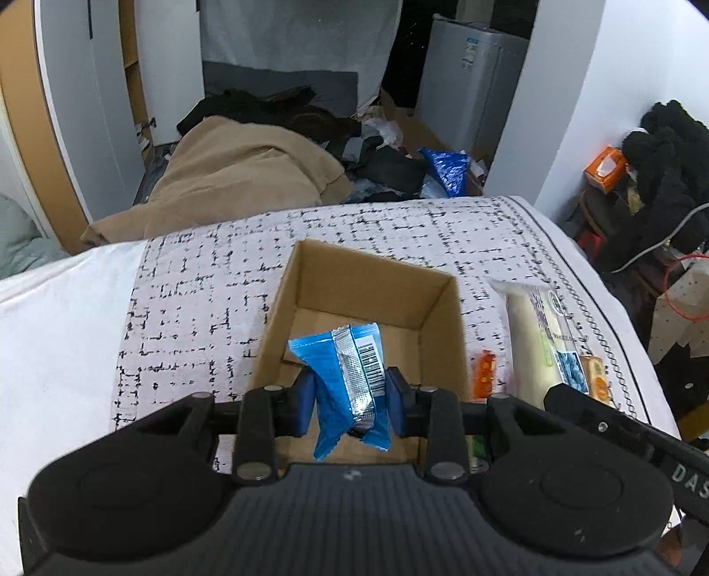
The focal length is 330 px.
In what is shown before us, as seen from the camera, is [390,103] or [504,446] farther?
[390,103]

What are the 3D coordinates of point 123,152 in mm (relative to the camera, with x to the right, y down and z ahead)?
(-895, -562, 975)

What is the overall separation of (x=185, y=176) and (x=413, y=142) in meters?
1.248

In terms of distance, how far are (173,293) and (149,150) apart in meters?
1.523

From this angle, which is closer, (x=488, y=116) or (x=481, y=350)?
(x=481, y=350)

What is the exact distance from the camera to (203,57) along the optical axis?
1.261 m

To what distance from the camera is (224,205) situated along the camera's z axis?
55.2 cm

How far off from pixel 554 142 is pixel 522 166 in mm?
154

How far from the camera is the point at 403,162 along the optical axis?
4.466 ft

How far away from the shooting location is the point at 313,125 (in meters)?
1.307

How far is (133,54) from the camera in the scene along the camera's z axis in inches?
38.68

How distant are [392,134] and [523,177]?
3.142 feet

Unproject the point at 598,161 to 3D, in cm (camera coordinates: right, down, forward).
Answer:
(77.7, -41.8, 75.2)

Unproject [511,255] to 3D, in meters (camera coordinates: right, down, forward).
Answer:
(0.248, -0.061, 0.467)

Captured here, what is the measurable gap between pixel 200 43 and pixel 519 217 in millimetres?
1609

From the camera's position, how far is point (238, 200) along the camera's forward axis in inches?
22.12

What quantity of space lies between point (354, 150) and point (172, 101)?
1.012m

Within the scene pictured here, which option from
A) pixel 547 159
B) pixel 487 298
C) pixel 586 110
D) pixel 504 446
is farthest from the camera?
pixel 547 159

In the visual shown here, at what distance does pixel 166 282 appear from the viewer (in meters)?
0.377

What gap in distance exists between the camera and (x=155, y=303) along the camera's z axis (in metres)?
0.355

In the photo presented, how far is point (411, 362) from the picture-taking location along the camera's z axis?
340 mm

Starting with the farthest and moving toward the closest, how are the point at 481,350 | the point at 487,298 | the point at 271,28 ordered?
1. the point at 271,28
2. the point at 487,298
3. the point at 481,350

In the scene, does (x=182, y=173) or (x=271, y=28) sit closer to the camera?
(x=182, y=173)
